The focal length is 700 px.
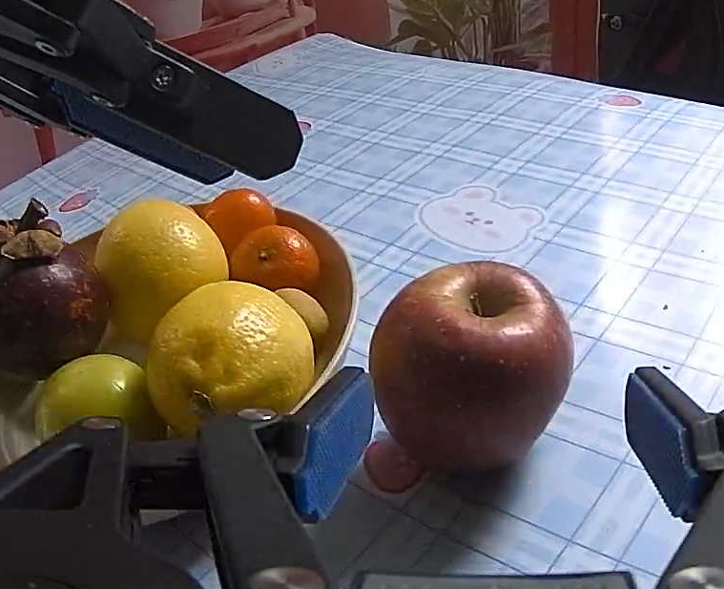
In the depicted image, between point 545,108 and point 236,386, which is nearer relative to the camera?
point 236,386

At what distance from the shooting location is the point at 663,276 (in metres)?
0.307

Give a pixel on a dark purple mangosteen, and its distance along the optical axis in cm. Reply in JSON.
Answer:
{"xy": [31, 300], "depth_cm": 23.2}

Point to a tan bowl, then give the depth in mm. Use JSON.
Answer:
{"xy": [341, 282], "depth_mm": 278}

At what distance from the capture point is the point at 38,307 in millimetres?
233

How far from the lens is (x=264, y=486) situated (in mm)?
83

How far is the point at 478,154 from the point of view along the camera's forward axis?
0.419 meters

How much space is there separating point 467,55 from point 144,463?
3.647 feet

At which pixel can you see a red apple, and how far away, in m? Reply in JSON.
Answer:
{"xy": [471, 362], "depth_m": 0.195}

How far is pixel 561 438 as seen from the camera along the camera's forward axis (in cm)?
23.9

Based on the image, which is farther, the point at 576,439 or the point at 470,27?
the point at 470,27

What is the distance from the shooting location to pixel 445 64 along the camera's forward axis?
555mm

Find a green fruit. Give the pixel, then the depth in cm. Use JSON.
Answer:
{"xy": [93, 395], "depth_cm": 22.8}

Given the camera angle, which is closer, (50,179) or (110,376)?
(110,376)

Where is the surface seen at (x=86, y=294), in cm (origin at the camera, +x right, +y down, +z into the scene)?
(-10.0, 0.2, 24.7)

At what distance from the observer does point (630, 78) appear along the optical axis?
118.9 cm

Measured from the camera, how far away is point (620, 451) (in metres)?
0.230

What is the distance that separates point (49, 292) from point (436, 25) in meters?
0.954

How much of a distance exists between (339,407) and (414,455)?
11.4 centimetres

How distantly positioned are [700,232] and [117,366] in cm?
27.2

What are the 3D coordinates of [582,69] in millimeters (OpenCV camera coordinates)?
(393, -405, 1205)
